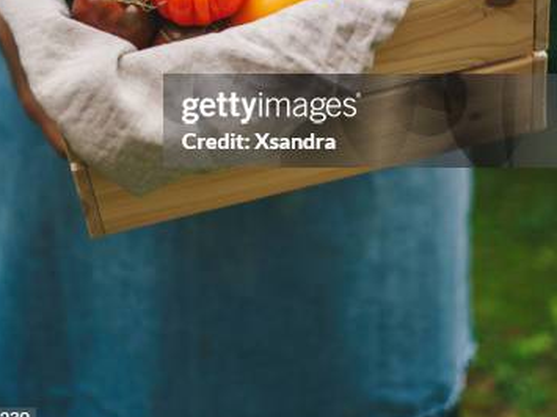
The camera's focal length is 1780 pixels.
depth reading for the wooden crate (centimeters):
127
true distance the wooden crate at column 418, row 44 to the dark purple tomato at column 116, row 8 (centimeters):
22
